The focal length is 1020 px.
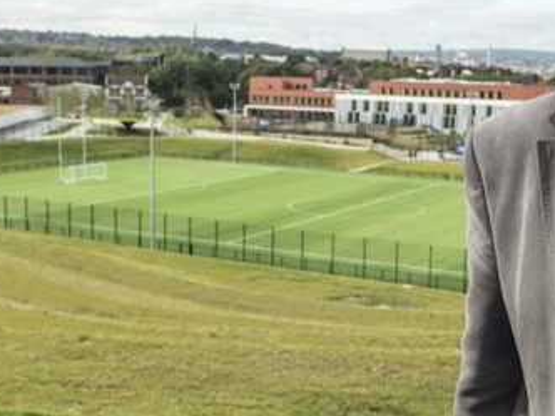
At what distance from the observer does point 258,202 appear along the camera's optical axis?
60019mm

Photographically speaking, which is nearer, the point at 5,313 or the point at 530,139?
the point at 530,139

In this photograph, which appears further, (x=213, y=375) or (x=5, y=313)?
(x=5, y=313)

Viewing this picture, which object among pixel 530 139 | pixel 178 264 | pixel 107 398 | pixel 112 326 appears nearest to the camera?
pixel 530 139

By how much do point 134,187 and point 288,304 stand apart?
122 feet

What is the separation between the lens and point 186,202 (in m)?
59.1

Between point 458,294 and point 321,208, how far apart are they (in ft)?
80.7

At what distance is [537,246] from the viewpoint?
233cm

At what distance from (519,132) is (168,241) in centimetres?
4342

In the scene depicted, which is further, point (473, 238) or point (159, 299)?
point (159, 299)

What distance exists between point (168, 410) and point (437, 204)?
4935cm

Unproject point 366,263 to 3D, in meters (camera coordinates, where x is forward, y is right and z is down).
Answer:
(42.22, 3.74, 2.32)

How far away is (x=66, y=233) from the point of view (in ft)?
153

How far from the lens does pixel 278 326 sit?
2487 centimetres

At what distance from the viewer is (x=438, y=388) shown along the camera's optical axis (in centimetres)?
1525

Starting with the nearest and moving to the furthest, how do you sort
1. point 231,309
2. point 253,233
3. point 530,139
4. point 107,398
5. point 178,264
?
point 530,139, point 107,398, point 231,309, point 178,264, point 253,233

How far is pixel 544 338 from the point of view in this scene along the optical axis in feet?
7.64

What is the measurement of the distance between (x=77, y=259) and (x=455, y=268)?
1517cm

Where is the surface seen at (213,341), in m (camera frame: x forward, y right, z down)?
(19.21, -1.22, 2.55)

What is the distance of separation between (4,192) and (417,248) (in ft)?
93.1

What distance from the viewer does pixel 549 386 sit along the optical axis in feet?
7.66

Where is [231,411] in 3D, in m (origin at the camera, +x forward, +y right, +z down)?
(13.42, -0.61, 2.72)

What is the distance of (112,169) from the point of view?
251 ft
